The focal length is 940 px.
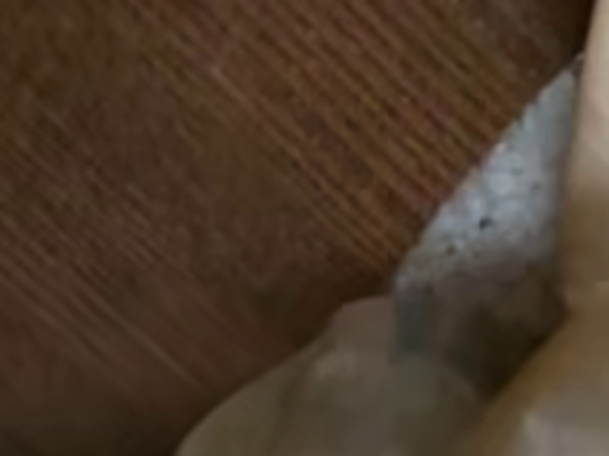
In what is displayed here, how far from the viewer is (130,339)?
141mm

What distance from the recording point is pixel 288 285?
0.419 ft

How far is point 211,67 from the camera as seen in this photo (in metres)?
0.12

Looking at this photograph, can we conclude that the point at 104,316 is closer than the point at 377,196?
No

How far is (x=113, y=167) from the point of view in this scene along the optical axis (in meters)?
0.13

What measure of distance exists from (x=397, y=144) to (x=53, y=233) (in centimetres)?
5.3

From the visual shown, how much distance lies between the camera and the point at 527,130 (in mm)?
107

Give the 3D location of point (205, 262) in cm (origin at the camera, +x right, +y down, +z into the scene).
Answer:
(-1.3, 0.5, 13.1)

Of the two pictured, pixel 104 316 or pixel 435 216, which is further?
pixel 104 316

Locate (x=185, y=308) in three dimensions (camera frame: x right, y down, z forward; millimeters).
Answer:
(-16, 11, 136)

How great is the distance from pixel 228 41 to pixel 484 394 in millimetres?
56

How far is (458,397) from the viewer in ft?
0.41

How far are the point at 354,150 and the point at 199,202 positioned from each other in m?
0.02

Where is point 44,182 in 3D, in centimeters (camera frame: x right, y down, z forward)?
(-3.4, -0.6, 13.5)

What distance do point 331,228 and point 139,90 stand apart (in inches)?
1.17

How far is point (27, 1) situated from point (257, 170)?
0.04 metres

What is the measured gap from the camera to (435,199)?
115 mm

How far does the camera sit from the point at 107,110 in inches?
4.98

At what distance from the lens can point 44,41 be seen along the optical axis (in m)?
0.12

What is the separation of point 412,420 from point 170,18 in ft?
0.20
